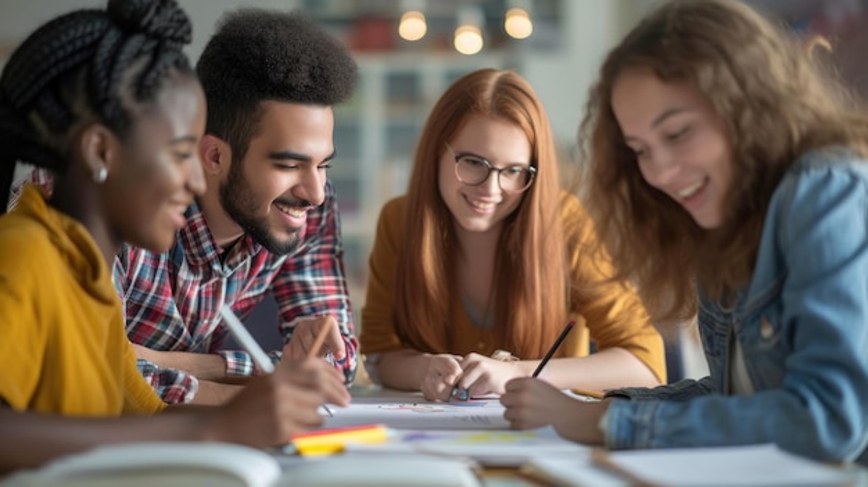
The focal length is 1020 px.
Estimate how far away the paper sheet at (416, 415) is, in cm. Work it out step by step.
Edge pixels: (326, 414), (504, 413)
True size: about 26.0 cm
Apparent size = sqrt((504 - 326)^2 + (414 - 413)^2) = 178 px
Distance from the camera = focal length * true size / apparent size = 1020 * 26.0 / 178 = 149.0 cm
